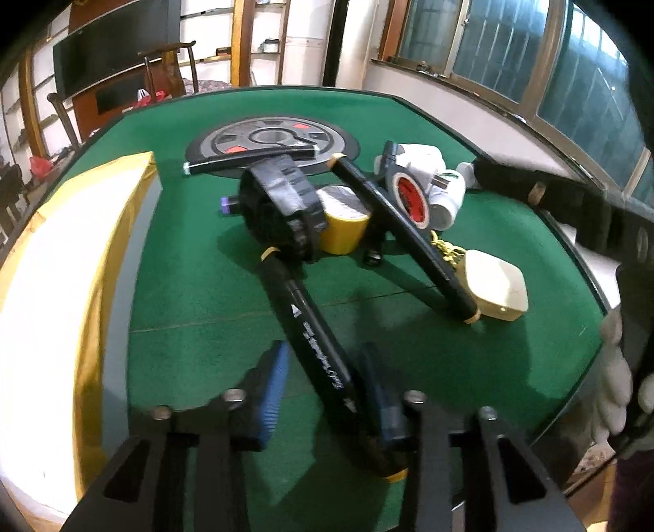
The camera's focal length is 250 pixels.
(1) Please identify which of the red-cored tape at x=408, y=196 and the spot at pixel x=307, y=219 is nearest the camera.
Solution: The spot at pixel x=307, y=219 is nearer the lens.
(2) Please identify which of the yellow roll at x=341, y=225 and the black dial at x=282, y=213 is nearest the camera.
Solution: The black dial is nearer the lens.
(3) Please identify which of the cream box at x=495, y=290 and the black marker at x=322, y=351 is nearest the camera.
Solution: The black marker is nearer the lens.
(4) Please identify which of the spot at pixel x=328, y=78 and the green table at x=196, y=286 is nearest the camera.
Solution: The green table at x=196, y=286 is nearer the lens.
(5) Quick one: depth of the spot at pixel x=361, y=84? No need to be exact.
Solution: Maybe 152 cm.
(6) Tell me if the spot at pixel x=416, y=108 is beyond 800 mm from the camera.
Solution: nope
